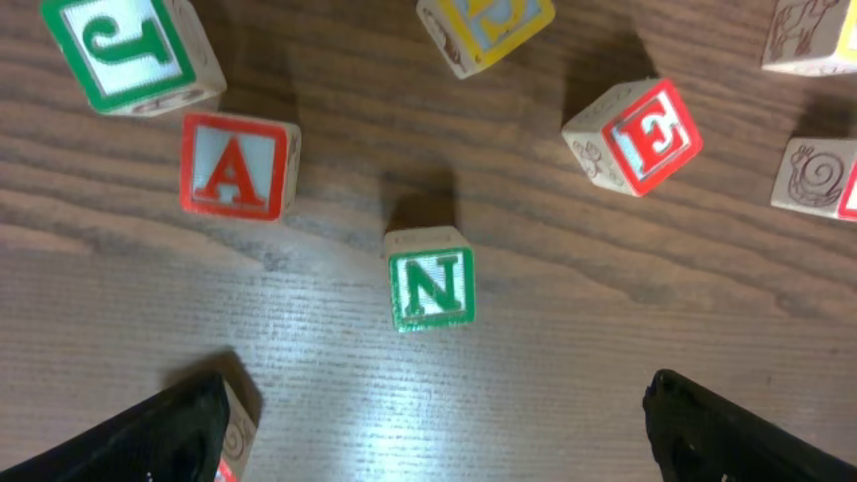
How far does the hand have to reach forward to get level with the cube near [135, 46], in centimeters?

5.9

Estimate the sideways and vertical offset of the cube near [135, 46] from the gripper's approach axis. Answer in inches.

3.2 to the left, 2.7 up

